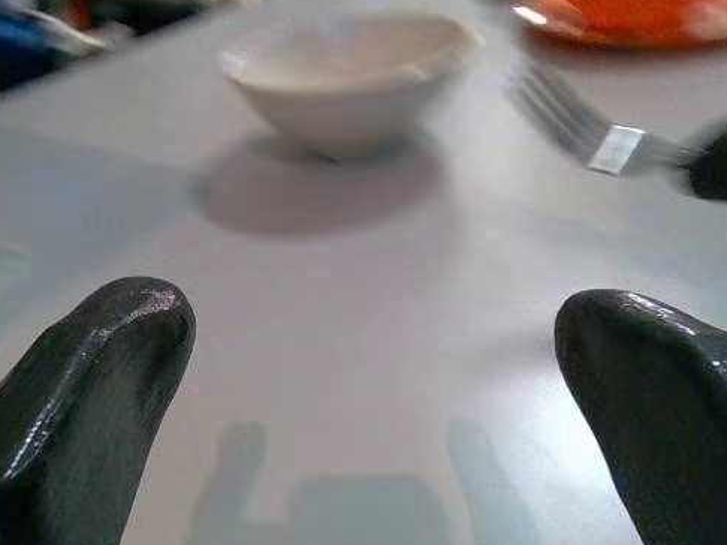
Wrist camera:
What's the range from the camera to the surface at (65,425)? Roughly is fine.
about 63 millimeters
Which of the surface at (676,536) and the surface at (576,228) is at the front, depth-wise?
the surface at (676,536)
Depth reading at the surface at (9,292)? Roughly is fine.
about 307 millimeters
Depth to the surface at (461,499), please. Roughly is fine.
about 195 millimeters
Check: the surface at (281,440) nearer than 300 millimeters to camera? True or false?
true
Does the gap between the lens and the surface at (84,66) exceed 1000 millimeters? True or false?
false
